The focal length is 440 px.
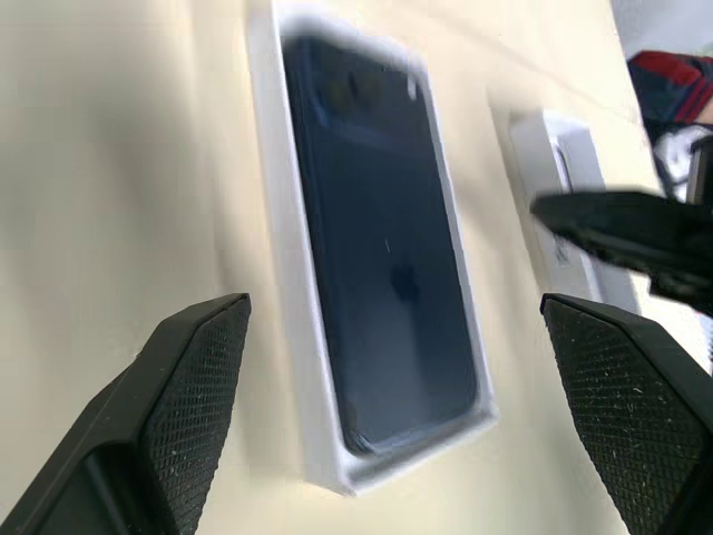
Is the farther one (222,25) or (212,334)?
(222,25)

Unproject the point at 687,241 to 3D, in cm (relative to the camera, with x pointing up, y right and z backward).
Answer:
(1.1, 13.4, -17.5)

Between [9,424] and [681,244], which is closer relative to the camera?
[9,424]

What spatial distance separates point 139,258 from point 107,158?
0.030 meters

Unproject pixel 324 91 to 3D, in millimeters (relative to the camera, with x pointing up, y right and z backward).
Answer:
(67, -12, -165)

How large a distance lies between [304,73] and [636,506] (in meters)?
0.157

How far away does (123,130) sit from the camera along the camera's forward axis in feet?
0.427

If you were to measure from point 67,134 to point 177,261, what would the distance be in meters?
0.045

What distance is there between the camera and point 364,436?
0.142m

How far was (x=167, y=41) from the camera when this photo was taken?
0.147 meters

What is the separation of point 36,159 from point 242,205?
59mm

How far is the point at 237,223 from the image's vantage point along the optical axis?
0.487 ft

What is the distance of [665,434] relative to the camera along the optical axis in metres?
0.063

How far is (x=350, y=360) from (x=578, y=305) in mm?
76

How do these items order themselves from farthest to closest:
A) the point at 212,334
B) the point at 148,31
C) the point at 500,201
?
the point at 500,201 > the point at 148,31 > the point at 212,334

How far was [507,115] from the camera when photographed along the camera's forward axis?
1.051 ft

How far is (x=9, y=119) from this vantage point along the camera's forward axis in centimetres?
11.2

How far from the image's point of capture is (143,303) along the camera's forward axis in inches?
4.80

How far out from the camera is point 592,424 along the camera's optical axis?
0.271ft

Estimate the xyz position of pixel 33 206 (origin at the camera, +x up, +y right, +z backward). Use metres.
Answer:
(0.016, -0.082, -0.110)

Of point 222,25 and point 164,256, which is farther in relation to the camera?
point 222,25

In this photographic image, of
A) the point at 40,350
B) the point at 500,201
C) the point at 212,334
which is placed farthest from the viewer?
the point at 500,201

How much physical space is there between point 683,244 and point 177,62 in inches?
8.03
